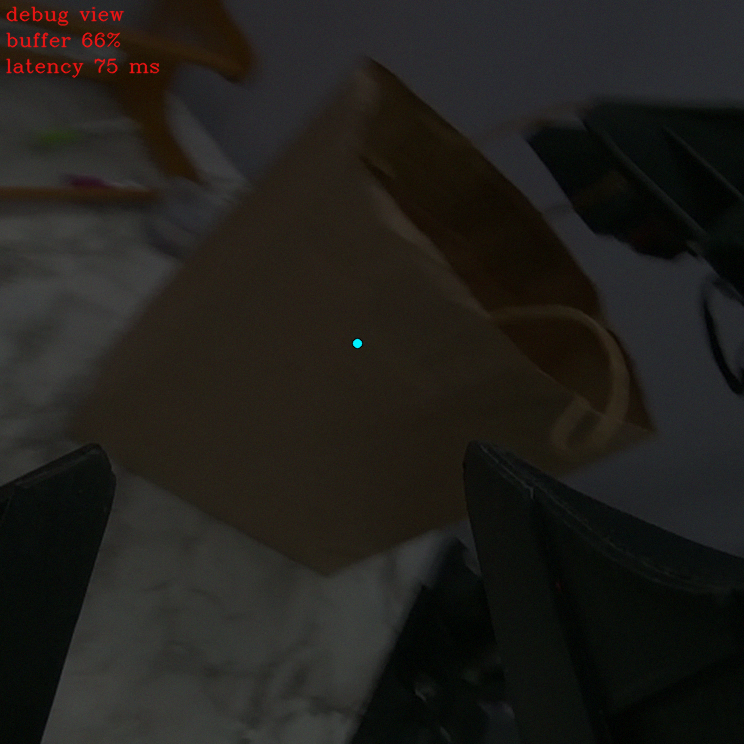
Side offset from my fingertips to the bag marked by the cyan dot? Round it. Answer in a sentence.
The left/right displacement of the bag marked by the cyan dot relative to the tool tip is 0.03 m to the right.
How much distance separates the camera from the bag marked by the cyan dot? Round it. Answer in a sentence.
The distance between the lens and the bag marked by the cyan dot is 0.31 m.
